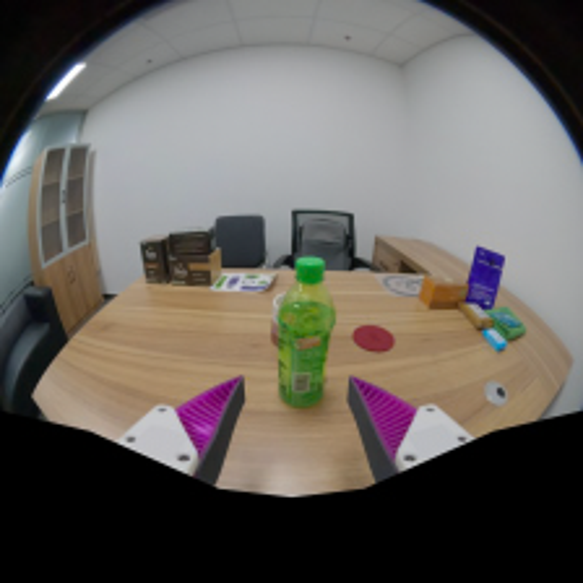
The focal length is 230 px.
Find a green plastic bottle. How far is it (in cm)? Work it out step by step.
Position in the image: (305, 316)
Edge pixels: (279, 333), (329, 333)
Apparent size = 329 - 279 = 50 px
Actual size ≈ 5.3 cm
Depth = focal length * actual size / apparent size = 230 * 5.3 / 50 = 24.4 cm
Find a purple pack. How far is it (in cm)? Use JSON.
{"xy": [485, 277], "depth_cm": 50.8}
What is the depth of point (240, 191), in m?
1.652
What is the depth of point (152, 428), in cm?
6.7
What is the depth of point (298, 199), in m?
1.701
